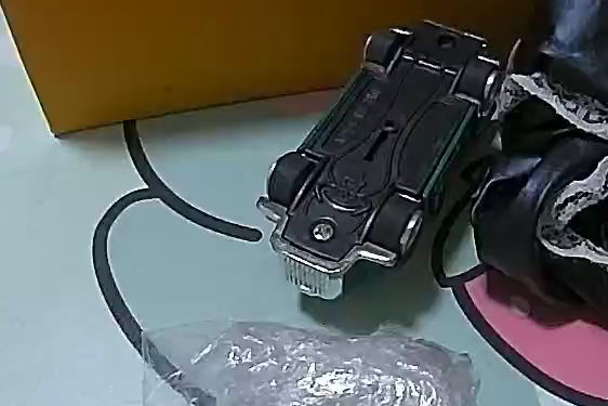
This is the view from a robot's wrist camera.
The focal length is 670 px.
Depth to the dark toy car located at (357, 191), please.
Looks like 0.120 meters.
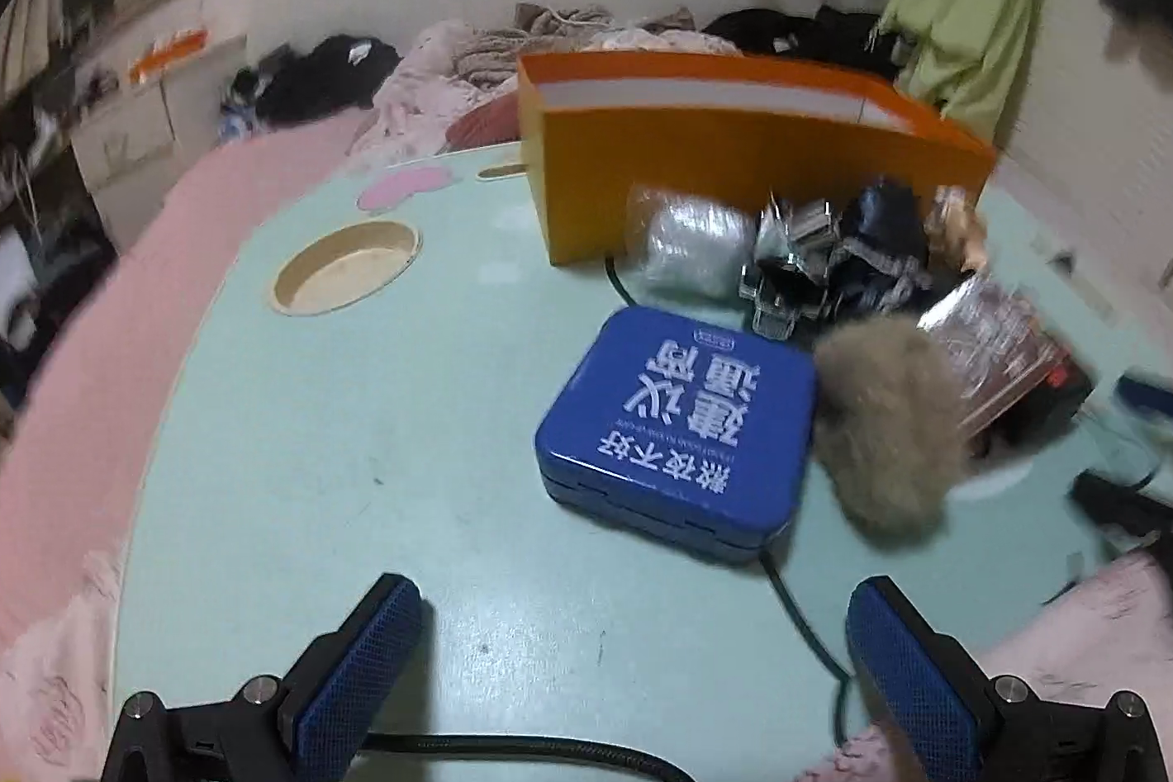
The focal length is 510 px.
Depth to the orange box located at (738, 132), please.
Looks like 0.172 meters.
